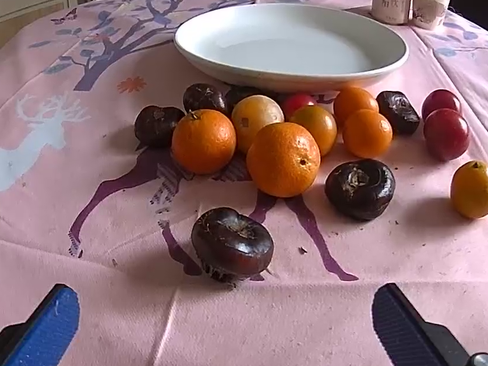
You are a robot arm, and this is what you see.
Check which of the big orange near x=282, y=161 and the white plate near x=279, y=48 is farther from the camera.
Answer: The white plate is deeper.
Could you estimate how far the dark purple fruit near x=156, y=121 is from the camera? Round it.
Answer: The depth is 27 centimeters.
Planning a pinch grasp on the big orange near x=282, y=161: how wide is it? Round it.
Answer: Best guess: 4 centimeters.
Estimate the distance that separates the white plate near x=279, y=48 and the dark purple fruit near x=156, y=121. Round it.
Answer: They're about 20 centimeters apart.
